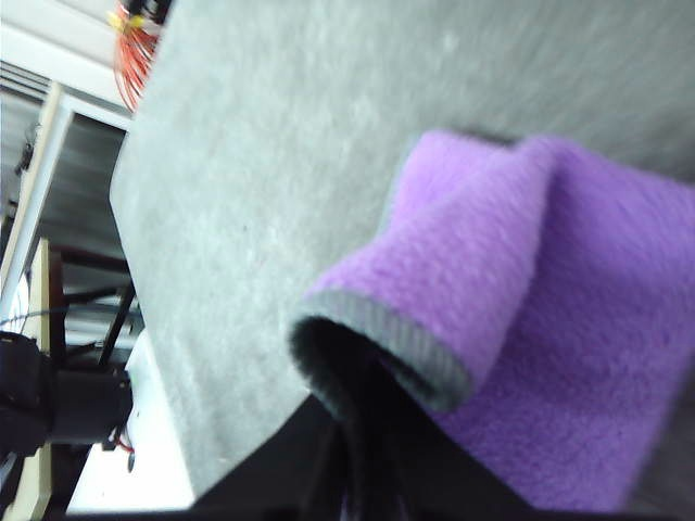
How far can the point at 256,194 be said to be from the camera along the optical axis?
339 mm

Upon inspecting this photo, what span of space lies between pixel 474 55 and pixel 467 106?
0.023 meters

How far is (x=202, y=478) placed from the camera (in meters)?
0.310

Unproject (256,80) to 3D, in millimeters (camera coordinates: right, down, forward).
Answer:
(-78, -140, 386)

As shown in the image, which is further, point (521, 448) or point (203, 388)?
point (203, 388)

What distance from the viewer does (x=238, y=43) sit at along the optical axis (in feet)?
1.434

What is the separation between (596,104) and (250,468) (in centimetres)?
14.7

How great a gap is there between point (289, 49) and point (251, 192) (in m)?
0.105

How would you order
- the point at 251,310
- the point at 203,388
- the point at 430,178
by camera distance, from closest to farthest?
the point at 430,178 → the point at 251,310 → the point at 203,388

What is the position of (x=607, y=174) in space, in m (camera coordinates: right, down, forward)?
(0.066, -0.022, 0.130)

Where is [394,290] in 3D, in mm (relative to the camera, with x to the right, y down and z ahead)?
(6, 5, 84)

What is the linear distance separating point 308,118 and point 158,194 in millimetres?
301

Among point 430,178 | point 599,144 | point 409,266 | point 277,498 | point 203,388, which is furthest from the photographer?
point 203,388

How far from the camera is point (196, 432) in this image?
33.3 cm

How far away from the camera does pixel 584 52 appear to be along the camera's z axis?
0.164 meters

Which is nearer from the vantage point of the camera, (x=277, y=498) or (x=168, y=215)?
(x=277, y=498)

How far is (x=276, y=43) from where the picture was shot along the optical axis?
37.2 cm

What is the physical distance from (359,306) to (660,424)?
9.1 cm

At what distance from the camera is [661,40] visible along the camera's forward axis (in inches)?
5.69

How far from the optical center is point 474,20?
0.687 ft

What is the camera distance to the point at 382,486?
8.7cm

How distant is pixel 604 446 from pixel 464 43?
164 mm

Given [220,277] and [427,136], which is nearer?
[427,136]
